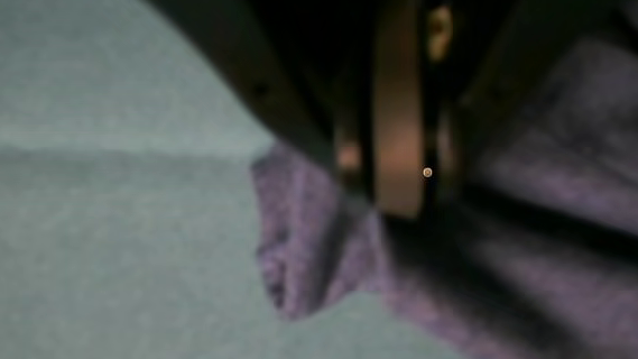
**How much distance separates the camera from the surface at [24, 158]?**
17.3 cm

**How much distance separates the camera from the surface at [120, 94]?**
16.8 cm

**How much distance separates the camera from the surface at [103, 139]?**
17.1 cm

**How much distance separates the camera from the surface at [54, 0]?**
16.4 cm

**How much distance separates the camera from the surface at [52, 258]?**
17.9 cm

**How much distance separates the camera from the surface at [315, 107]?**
9.0 cm

